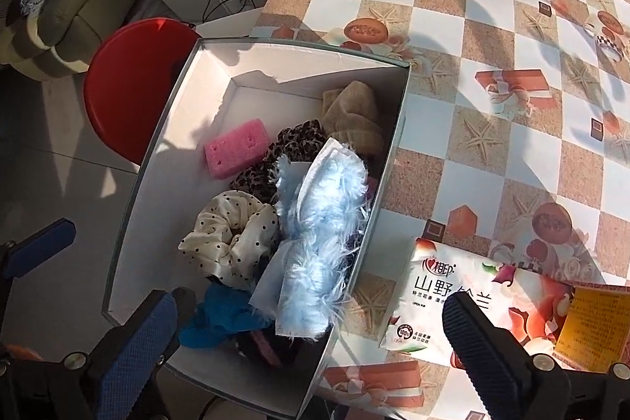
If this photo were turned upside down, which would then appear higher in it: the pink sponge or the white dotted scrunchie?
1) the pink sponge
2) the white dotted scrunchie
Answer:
2)
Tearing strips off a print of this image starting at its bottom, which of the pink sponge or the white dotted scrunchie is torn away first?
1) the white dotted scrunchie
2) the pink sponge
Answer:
1)
